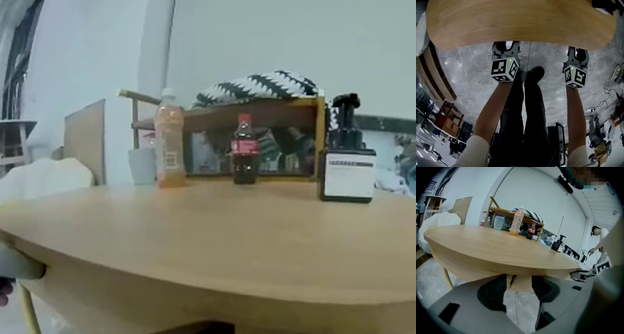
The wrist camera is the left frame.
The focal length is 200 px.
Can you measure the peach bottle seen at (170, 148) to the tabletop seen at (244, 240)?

Around 38.1 centimeters.

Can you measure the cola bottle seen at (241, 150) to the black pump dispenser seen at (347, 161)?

Around 27.1 centimeters.

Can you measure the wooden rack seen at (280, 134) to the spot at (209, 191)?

Around 59.9 centimeters.

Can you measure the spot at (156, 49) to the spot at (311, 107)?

Around 119.8 centimeters.

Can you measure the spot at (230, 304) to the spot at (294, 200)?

Around 17.2 centimeters.

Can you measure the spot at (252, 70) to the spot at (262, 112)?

Around 60.1 centimeters.

